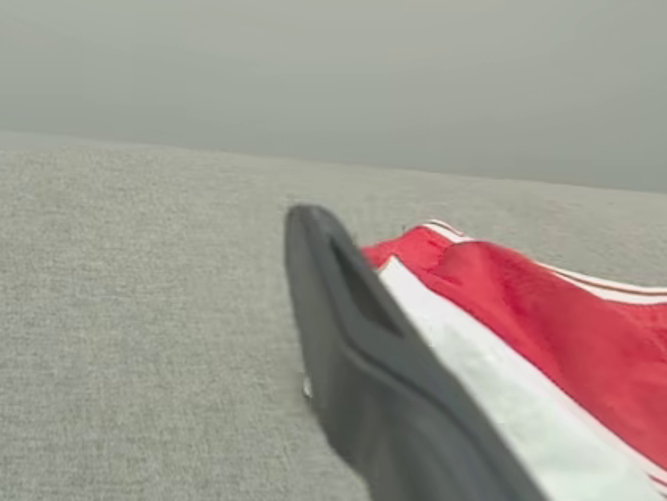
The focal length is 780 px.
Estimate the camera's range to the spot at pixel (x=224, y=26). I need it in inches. Estimated at 25.6 inches.
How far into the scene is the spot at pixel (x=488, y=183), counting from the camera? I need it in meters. The depth is 0.550 meters.
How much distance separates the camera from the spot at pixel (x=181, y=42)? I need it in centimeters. I'd say 64.5 centimeters.
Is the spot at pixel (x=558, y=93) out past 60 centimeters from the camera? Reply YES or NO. YES
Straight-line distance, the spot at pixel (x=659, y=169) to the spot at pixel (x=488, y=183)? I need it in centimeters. Somewhere around 43.7 centimeters.
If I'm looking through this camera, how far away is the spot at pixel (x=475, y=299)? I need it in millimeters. 349 millimeters, roughly.
